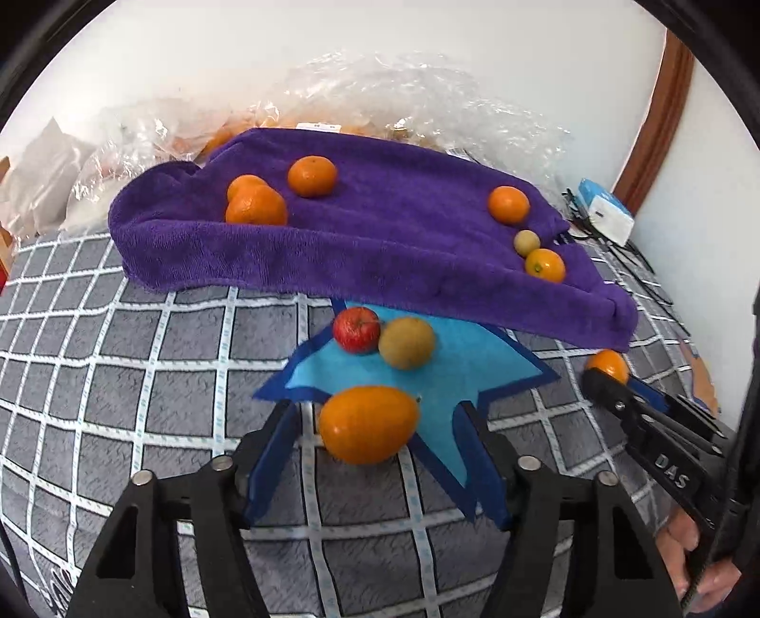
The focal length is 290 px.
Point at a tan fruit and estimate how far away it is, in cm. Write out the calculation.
Position in the image: (407, 340)
Endpoints: (378, 343), (435, 343)
Size in pixels = 435 - 378 = 57 px
Physical size: about 2.6 cm
Distance = focal length * physical size / size in pixels = 290 * 2.6 / 57 = 13.2 cm
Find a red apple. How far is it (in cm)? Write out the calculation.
Position in the image: (357, 324)
Endpoints: (332, 330), (380, 330)
Size in pixels = 380 - 332 = 48 px
Physical size: about 2.2 cm
Distance = focal length * physical size / size in pixels = 290 * 2.2 / 48 = 13.3 cm
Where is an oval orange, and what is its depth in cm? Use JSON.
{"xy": [365, 423], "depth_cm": 9.8}
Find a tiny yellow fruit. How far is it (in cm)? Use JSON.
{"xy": [526, 241], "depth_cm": 21.3}
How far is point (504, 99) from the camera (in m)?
0.324
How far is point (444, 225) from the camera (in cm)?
22.4
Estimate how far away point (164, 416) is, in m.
0.103
